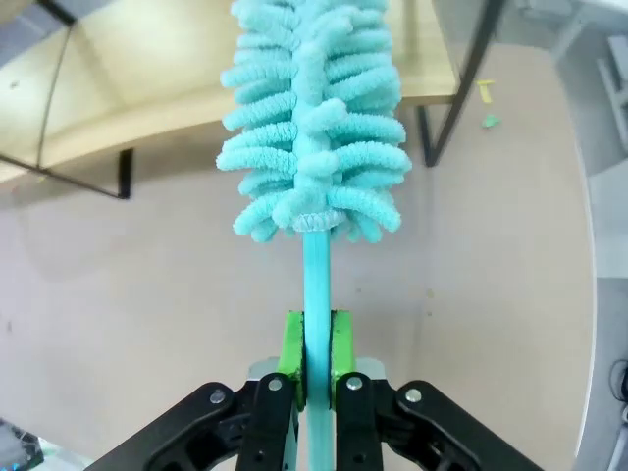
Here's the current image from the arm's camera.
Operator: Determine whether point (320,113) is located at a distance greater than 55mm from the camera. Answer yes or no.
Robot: Yes.
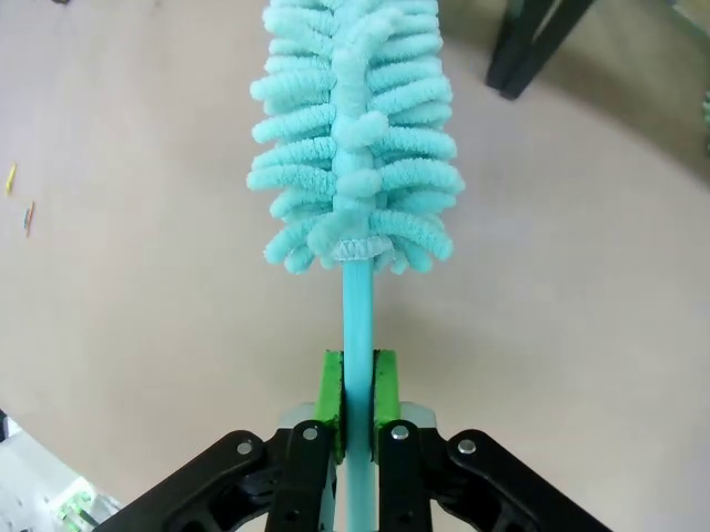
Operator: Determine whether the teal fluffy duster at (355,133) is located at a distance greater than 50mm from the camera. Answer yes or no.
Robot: Yes.
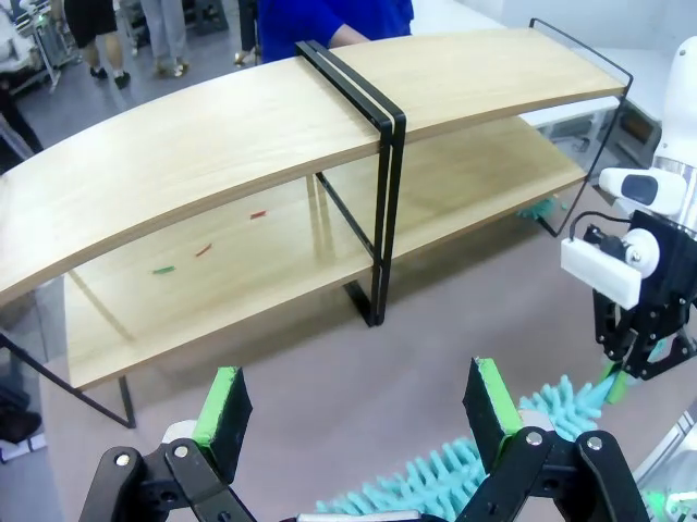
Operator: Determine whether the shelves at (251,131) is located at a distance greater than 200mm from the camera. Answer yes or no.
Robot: Yes.
